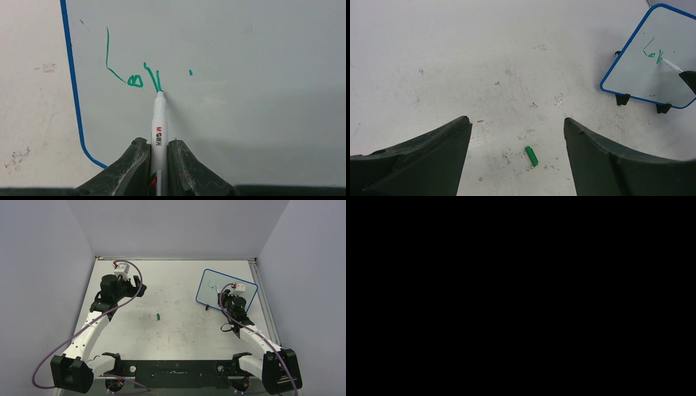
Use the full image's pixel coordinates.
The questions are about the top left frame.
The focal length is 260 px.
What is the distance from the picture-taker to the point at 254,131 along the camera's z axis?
0.178 metres

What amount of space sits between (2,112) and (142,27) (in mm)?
306

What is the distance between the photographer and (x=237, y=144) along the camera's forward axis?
0.611 feet

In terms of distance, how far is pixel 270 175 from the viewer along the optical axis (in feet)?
0.620

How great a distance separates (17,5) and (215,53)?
1.603 feet

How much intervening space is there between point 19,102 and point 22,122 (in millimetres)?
37

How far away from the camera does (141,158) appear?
0.346ft

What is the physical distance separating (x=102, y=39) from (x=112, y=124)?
0.079 meters

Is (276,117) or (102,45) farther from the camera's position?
(102,45)

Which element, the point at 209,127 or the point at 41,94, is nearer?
the point at 209,127

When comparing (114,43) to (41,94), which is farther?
(41,94)

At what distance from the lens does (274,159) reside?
18.3 cm

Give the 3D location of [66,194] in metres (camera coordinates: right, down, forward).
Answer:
(-0.013, 0.012, 0.031)

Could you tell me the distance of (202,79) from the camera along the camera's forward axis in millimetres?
174

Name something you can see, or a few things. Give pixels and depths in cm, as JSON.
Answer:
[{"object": "marker", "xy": [158, 119], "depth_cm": 15.5}]

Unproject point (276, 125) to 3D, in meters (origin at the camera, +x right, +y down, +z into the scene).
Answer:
(0.068, 0.018, 0.172)

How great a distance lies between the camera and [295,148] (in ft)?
0.573

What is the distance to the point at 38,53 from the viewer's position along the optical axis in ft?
1.366
